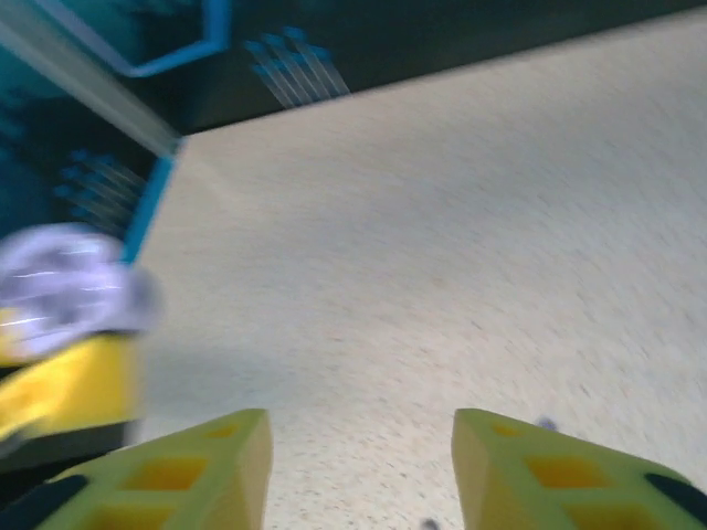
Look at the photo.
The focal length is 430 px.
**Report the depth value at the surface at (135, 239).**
Roughly 81 centimeters

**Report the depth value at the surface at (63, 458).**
Roughly 18 centimeters

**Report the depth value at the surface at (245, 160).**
Roughly 74 centimeters

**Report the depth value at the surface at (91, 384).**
Roughly 16 centimeters

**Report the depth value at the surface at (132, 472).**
Roughly 7 centimeters

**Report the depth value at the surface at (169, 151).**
Roughly 90 centimeters

